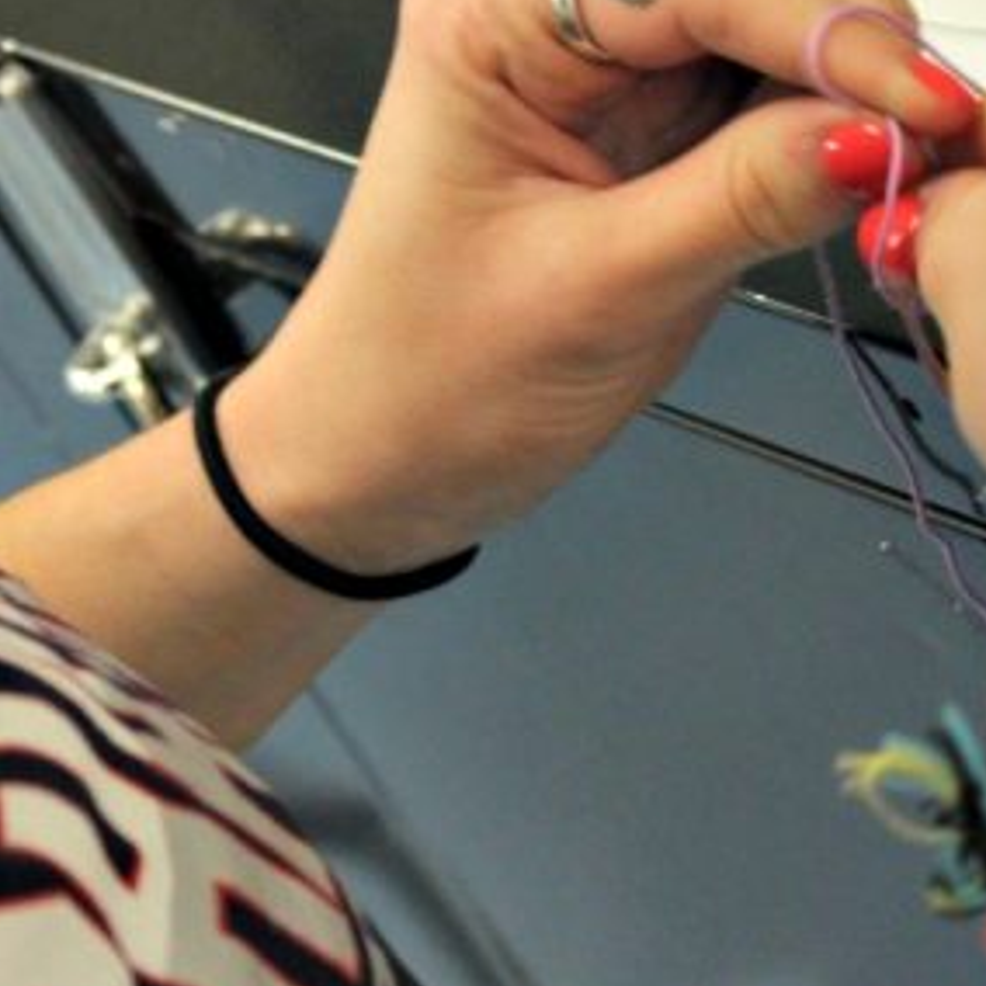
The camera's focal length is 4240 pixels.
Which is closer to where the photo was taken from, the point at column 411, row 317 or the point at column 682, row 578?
the point at column 411, row 317
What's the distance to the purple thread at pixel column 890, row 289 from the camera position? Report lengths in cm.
It's about 65.4 centimeters away.
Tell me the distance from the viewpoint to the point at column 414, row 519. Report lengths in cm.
78.6 centimeters from the camera.
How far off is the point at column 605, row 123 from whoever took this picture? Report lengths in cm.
73.2 centimeters from the camera.
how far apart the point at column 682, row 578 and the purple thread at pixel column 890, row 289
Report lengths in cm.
roughly 22.2 centimeters
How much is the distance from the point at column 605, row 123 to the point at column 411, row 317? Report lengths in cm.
Approximately 5.1 centimeters.
